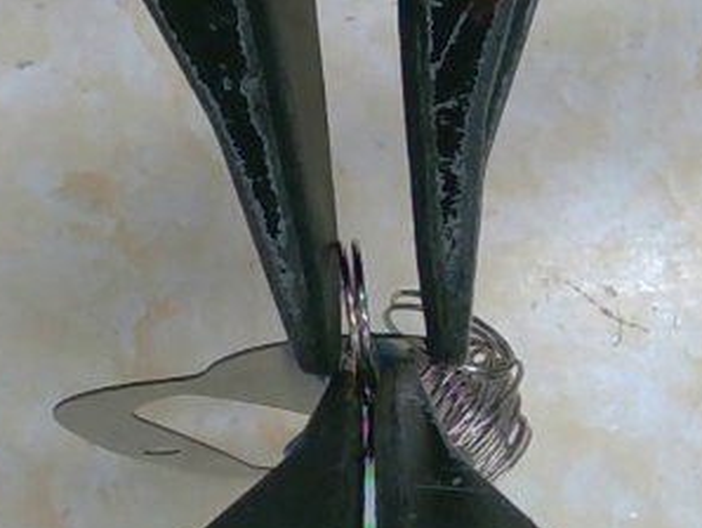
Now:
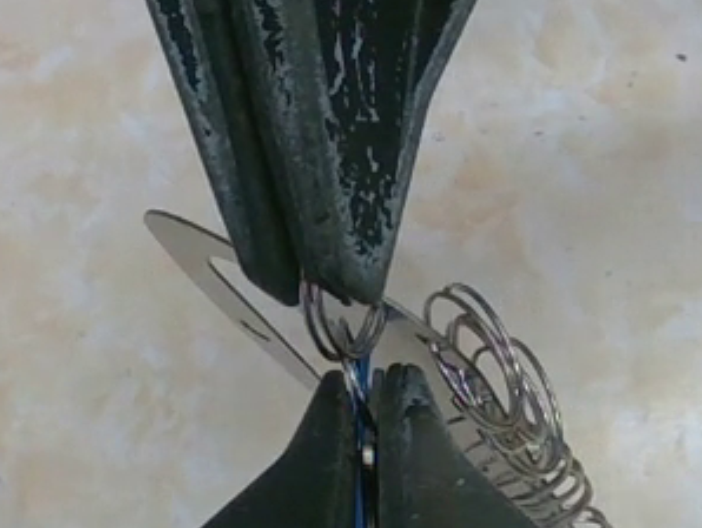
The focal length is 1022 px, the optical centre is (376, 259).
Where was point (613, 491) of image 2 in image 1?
hidden
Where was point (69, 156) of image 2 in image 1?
out of view
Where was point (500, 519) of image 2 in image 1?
on the gripper
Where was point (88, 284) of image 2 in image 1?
out of view
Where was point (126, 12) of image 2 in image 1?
out of view
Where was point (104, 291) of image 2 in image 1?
out of view
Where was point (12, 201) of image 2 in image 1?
out of view
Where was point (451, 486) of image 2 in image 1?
on the gripper
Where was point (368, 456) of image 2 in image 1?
on the gripper
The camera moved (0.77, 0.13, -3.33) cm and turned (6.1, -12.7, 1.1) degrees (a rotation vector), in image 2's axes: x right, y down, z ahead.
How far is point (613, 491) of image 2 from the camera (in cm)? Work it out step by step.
In image 1: hidden, so can't triangulate
Estimated depth ≈ 35.5 cm
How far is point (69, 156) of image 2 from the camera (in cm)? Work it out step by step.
In image 1: out of view, so can't triangulate
Estimated depth ≈ 46.8 cm
